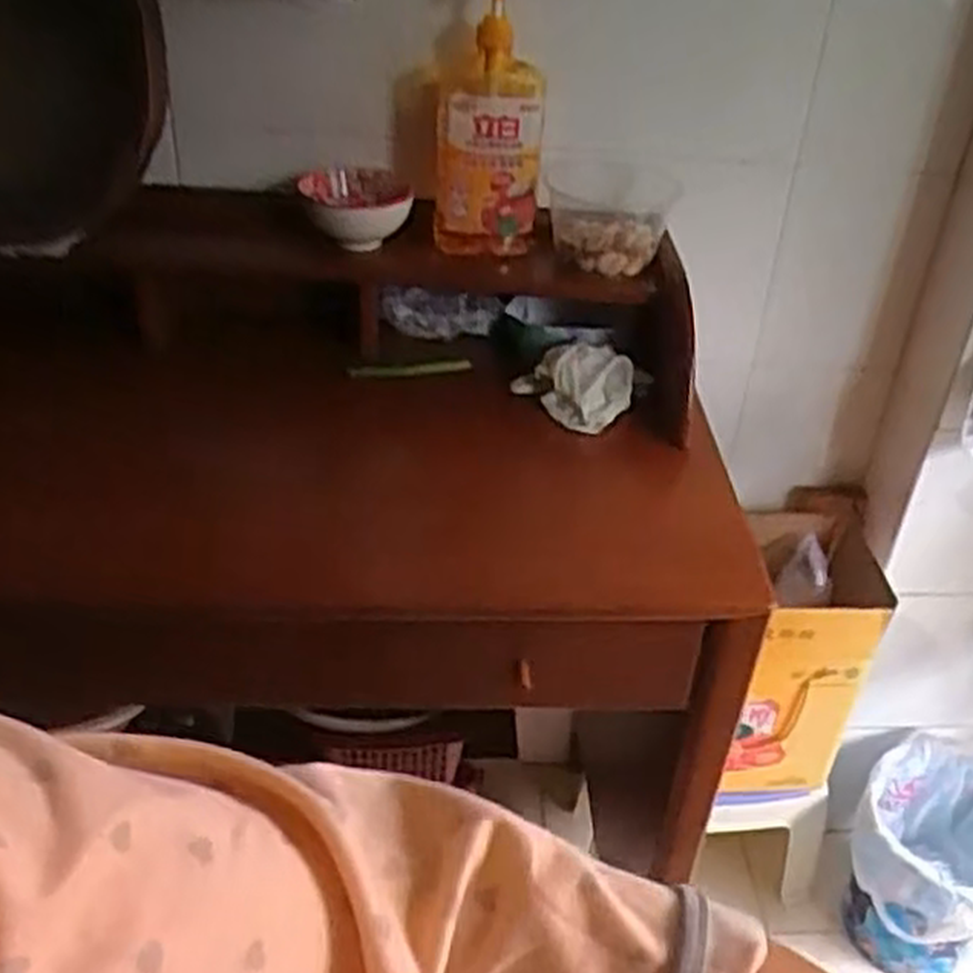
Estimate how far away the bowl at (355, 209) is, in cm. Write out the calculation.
Endpoints: (298, 196), (414, 196)
Real span ≈ 11.6 cm
Apparent span = 414 - 298 = 116 px
Focal length ≈ 1050 px
Distance from the camera = focal length * real span / apparent span = 1050 * 11.6 / 116 = 105.0 cm
